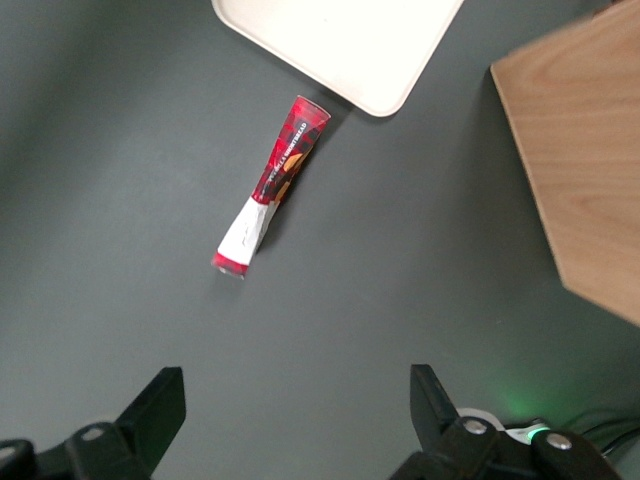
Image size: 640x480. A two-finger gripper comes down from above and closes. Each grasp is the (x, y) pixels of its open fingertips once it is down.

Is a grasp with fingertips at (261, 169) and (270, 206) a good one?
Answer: No

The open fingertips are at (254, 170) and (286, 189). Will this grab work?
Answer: Yes

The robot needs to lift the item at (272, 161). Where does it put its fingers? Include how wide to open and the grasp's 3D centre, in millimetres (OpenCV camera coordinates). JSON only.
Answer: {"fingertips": [[249, 179], [282, 197]], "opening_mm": 43, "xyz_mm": [-65, -65, 445]}

